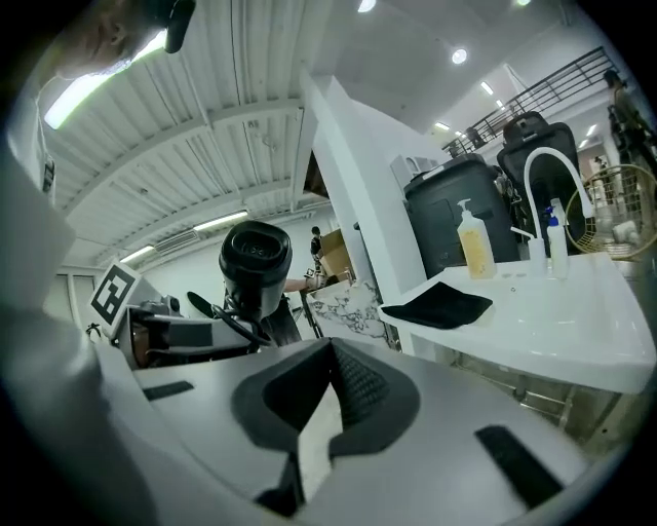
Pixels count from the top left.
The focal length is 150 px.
- camera proximity point (211, 222) vs point (409, 155): Point (409, 155).
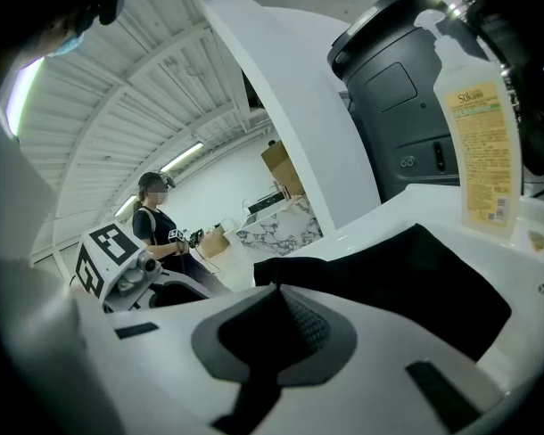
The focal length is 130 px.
- camera proximity point (264, 188) vs point (368, 113): Point (368, 113).
